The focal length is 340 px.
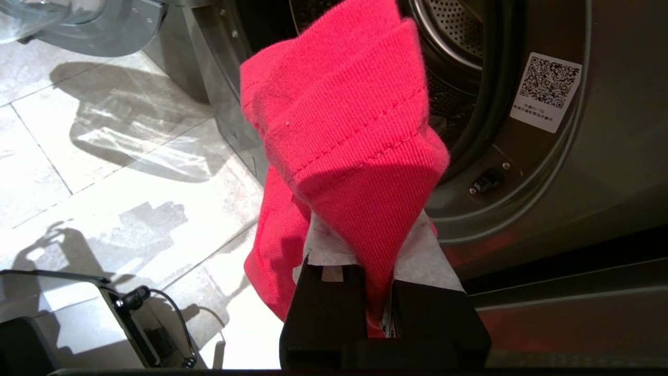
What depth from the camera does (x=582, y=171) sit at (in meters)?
0.245

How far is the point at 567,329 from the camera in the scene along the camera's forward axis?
13.23 inches

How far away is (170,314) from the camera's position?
2.499ft

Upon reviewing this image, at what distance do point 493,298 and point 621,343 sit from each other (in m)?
0.166

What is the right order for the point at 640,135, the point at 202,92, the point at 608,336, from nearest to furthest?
the point at 640,135 < the point at 608,336 < the point at 202,92

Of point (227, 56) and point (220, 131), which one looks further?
point (220, 131)

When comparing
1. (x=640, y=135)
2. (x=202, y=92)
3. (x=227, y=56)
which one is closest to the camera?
(x=640, y=135)

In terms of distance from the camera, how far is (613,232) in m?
0.273

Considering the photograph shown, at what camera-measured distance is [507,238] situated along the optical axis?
33.6 cm

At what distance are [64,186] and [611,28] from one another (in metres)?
1.057

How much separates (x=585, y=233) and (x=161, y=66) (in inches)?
42.80

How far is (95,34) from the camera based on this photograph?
57.9 cm

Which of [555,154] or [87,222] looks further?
[87,222]

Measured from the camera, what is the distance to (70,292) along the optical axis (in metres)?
0.530

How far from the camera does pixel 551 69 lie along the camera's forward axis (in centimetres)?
25.4

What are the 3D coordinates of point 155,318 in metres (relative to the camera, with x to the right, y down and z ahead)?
(-0.410, 0.293, 0.755)

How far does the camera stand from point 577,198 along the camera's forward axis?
10.28 inches

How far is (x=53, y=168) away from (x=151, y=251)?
0.339 m

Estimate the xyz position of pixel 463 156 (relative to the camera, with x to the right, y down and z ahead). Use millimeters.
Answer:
(134, -34, 358)

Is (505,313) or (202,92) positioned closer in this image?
(505,313)

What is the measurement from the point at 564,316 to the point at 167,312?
76.3 centimetres

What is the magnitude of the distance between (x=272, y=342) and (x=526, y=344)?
551mm

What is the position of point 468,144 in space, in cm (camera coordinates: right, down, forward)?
(13.3, -4.4, 34.2)
